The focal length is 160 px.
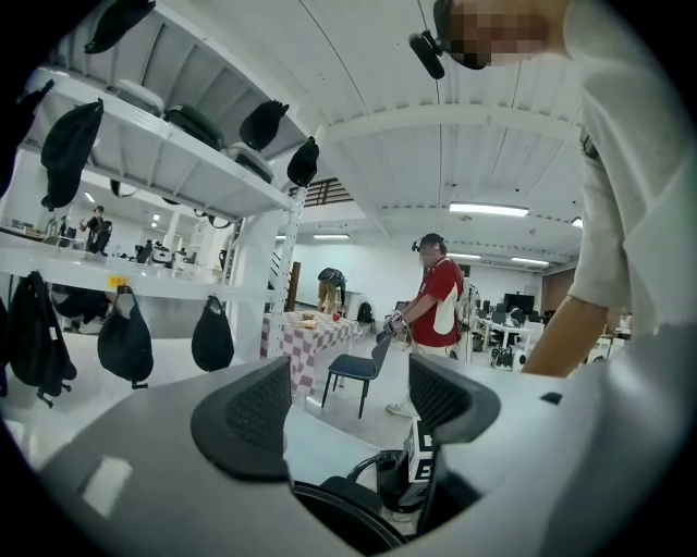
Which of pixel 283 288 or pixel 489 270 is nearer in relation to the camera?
pixel 283 288

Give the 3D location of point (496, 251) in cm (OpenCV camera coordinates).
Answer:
(403.9, -70.0, 372.7)

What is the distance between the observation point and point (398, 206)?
3.23 m

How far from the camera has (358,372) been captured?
1259 mm

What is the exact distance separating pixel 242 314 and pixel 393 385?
6.147ft

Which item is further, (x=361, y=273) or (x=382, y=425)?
(x=361, y=273)

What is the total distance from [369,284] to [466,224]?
2.84 m

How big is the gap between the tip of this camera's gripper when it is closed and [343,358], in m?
1.59

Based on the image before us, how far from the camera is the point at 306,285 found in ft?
16.53

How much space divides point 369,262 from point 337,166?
293.3 cm

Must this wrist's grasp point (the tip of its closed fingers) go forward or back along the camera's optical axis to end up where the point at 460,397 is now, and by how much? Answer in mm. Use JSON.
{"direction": "back", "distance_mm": 66}

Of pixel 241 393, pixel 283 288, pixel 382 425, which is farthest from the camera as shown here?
pixel 382 425

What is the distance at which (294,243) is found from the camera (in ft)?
2.46

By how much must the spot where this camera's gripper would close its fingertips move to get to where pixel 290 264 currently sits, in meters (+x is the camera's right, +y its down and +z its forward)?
(-0.297, -0.109, 0.634)

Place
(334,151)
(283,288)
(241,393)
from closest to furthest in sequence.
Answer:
1. (241,393)
2. (283,288)
3. (334,151)

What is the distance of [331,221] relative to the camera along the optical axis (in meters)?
4.07

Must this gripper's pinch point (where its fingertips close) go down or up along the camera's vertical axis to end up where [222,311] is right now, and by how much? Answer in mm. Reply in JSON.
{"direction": "down", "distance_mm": 60}

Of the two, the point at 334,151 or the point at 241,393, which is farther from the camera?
the point at 334,151

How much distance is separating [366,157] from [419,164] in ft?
2.48

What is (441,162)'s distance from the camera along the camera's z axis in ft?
5.88

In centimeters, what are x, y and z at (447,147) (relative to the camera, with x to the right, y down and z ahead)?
(114.9, -156.8, 151.9)

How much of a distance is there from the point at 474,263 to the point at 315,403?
5.22 metres

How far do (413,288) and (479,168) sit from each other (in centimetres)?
314.5

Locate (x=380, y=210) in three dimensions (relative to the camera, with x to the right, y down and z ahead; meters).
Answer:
(0.628, -1.452, 3.427)

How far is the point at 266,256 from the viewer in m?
1.11

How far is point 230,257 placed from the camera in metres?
0.97

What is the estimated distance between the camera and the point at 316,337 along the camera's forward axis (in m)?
1.05
